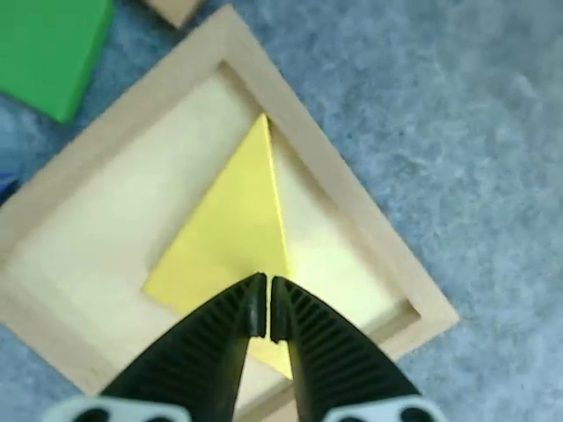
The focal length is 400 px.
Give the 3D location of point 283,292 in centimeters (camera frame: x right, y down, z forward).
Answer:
(-0.2, 2.3, 11.0)

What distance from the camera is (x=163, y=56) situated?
114mm

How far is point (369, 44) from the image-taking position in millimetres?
115

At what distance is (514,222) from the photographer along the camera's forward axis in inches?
5.21

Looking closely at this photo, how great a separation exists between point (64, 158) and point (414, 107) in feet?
0.342

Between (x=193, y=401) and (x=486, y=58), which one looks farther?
(x=486, y=58)

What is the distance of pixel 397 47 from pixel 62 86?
3.71 inches

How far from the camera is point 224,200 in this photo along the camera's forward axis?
0.121 meters

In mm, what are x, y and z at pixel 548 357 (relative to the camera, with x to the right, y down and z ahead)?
(97, 55, 149)

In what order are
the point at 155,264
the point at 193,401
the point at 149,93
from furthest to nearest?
the point at 155,264
the point at 149,93
the point at 193,401

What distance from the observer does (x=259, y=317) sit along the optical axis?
10.9 cm

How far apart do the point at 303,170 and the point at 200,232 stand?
3.8cm

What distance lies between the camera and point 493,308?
14.2cm

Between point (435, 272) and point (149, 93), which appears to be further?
point (435, 272)

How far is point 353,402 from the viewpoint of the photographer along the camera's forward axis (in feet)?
0.253

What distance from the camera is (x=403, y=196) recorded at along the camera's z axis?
0.129m

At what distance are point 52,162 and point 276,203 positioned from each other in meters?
0.066

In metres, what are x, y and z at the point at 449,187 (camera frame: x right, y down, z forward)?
(0.051, -0.008, 0.128)

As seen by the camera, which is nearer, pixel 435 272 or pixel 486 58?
pixel 486 58

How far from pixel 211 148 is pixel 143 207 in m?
0.029

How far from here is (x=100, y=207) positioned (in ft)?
0.413

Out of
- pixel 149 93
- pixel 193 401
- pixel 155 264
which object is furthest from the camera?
pixel 155 264
